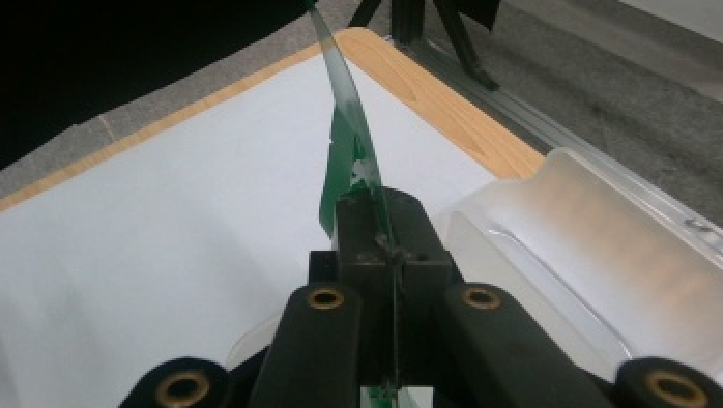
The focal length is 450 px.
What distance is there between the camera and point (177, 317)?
311mm

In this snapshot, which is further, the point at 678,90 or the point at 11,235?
the point at 678,90

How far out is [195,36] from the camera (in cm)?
124.0

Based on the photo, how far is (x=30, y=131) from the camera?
1.11 metres

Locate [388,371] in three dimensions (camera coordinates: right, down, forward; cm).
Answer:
(0.5, 3.0, 8.2)

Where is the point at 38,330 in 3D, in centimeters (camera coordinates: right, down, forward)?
(-23.2, 9.1, 30.8)

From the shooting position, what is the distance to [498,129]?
427mm

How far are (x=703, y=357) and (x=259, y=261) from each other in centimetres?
26.2

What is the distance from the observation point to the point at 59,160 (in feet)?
3.99

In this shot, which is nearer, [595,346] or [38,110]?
[595,346]

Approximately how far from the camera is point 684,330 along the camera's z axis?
244 millimetres

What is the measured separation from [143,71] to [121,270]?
1055 mm

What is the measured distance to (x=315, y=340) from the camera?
2.43 inches

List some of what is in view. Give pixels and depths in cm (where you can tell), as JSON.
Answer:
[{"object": "container", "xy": [610, 264], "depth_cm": 27.9}, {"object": "pouch", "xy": [349, 150]}]

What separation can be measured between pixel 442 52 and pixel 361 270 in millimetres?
1537

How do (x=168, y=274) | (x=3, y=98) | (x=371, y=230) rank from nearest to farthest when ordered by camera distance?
(x=371, y=230), (x=168, y=274), (x=3, y=98)

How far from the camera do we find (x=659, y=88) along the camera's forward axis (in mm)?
1358

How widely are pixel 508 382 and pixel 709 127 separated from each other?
153.5 centimetres
